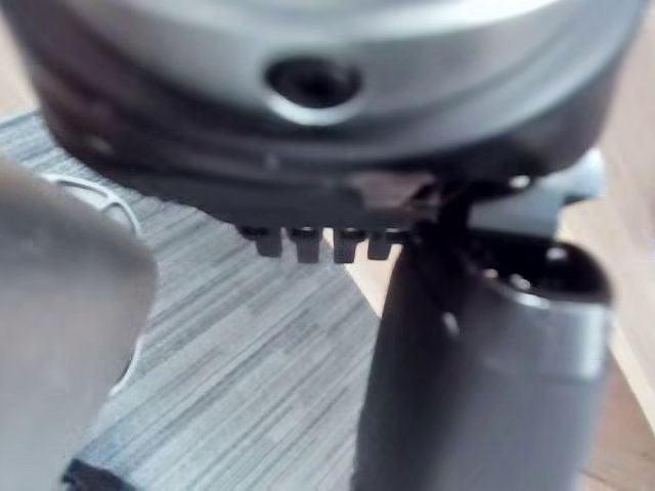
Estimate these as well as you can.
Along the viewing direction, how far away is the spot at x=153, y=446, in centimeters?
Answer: approx. 48.9 centimeters
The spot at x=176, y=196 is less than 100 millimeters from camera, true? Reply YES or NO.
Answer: YES
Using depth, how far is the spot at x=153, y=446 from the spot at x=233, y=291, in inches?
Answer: approx. 10.7 inches
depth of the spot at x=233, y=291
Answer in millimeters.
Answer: approx. 545 millimeters
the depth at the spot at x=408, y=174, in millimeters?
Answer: approx. 53 millimeters
